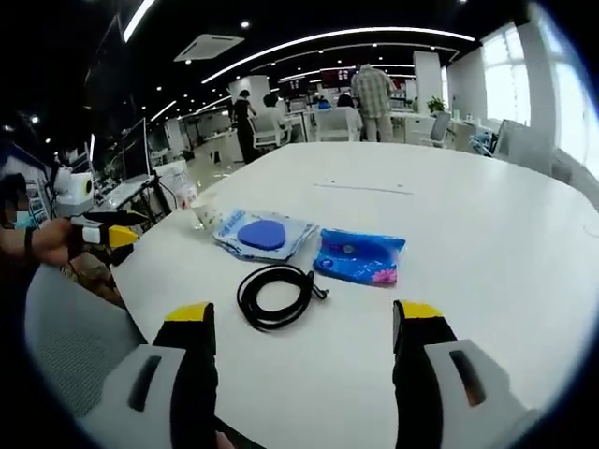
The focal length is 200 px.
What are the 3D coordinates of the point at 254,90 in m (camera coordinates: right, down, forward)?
(-1.407, -3.811, 4.737)

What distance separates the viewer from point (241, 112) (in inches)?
119.78

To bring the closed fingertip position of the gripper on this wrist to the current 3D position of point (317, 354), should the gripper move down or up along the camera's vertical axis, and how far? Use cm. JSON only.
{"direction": "down", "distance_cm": 9.3}

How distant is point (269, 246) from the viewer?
346mm

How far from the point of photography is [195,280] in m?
0.31

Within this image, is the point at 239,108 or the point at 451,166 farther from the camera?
the point at 239,108

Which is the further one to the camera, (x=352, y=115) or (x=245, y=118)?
(x=245, y=118)

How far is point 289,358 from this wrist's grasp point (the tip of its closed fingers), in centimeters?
11.7

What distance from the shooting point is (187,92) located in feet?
13.68

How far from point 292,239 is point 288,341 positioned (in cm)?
18.7

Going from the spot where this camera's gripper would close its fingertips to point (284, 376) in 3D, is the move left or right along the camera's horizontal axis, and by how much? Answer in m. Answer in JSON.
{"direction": "left", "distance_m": 0.031}

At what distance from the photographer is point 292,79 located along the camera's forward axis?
2.91m

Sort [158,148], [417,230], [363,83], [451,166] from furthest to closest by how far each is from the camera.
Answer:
[158,148] → [363,83] → [451,166] → [417,230]

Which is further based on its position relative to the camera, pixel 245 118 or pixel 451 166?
pixel 245 118

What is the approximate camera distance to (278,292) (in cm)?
27.1

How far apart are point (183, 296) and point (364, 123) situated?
262.1cm

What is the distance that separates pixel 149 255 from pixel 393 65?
6429 mm

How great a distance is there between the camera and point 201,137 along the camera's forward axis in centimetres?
483.5

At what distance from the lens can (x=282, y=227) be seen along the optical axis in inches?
15.12

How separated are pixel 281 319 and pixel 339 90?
330.2 centimetres

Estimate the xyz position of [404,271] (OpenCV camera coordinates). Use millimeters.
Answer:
(152, 75, 261)

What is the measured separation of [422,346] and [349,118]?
2547 mm

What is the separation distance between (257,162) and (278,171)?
246mm

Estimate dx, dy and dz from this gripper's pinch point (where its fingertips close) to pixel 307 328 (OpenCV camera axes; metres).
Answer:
(-0.005, 0.075, 0.088)

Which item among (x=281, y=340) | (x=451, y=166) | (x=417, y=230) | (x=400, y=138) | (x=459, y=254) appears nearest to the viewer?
(x=281, y=340)

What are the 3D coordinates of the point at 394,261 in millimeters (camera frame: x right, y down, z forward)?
(130, 57, 257)

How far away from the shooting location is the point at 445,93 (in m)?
3.28
